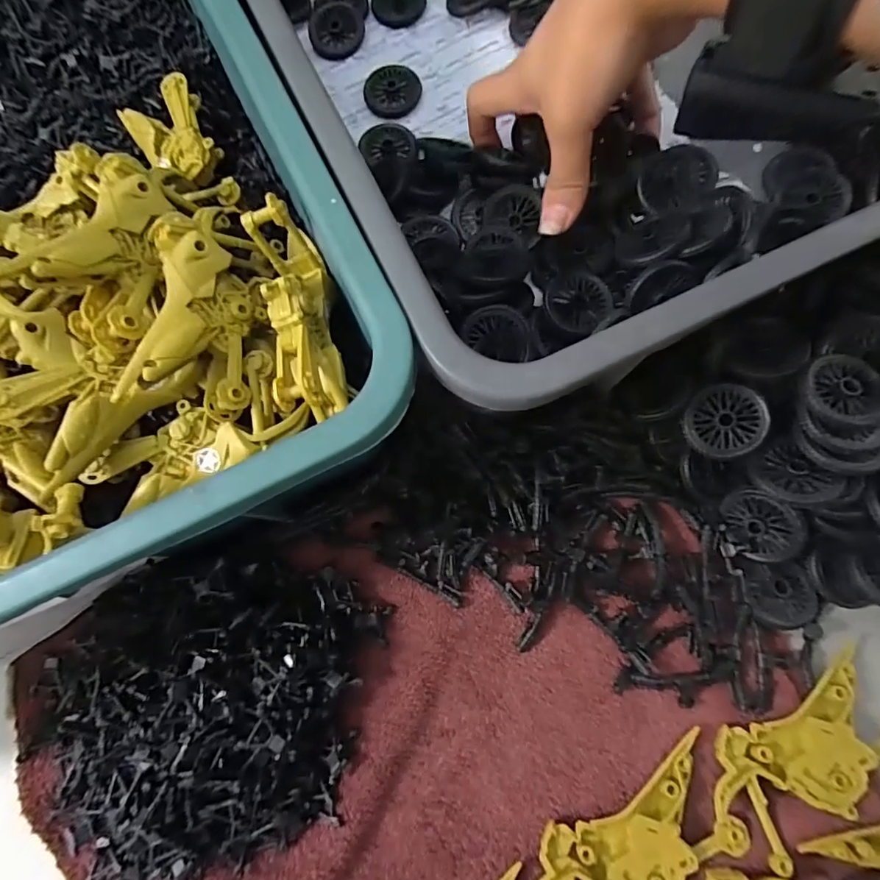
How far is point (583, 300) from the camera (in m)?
0.256
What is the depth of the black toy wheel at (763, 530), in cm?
23.8
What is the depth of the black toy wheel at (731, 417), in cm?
24.4
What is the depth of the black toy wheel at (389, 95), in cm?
32.3
